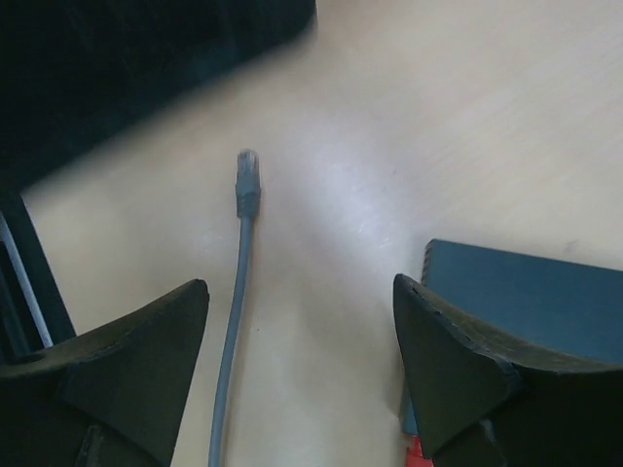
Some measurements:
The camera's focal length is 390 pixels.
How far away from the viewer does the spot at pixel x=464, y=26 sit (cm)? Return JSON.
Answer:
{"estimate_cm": 25.2}
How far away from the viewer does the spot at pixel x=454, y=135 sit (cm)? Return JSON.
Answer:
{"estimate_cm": 24.0}
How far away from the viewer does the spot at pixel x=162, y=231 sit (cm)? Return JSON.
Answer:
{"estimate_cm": 25.3}
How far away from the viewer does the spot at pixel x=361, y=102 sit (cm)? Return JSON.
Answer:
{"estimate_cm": 25.2}
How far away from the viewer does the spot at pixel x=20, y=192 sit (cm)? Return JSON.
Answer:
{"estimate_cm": 26.8}
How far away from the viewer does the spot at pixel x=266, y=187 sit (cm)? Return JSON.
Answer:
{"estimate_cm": 24.9}
